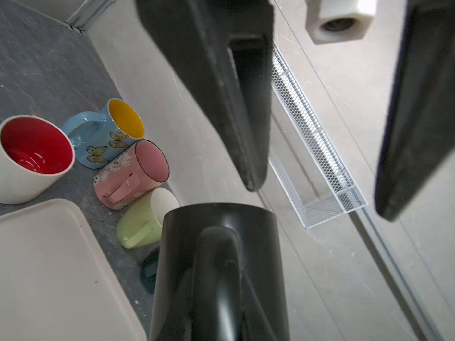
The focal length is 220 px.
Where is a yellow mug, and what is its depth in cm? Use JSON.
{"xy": [139, 226], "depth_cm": 36.4}
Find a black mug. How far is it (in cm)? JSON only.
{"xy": [219, 296], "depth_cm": 6.7}
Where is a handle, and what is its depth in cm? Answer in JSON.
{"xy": [85, 117], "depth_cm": 33.6}
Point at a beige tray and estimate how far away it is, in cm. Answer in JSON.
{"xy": [20, 285], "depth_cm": 25.8}
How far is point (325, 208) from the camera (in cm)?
49.4
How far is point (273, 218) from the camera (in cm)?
11.6
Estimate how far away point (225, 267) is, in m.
0.071
